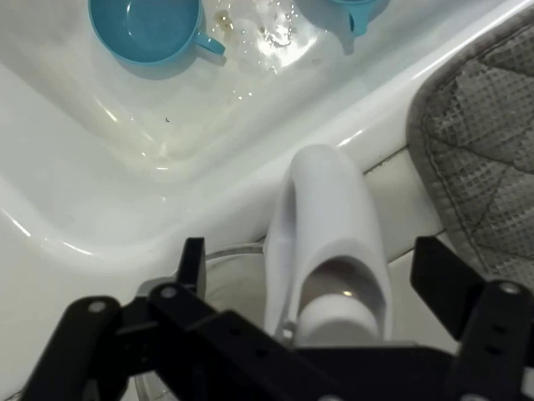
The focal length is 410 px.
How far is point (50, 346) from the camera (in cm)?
9.4
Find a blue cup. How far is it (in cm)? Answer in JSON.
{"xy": [147, 29], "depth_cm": 38.7}
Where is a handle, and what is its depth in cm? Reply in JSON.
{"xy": [213, 46], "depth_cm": 36.5}
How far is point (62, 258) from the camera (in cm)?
26.0
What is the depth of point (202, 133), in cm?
41.8
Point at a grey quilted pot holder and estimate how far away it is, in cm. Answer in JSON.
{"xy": [498, 117], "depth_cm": 21.3}
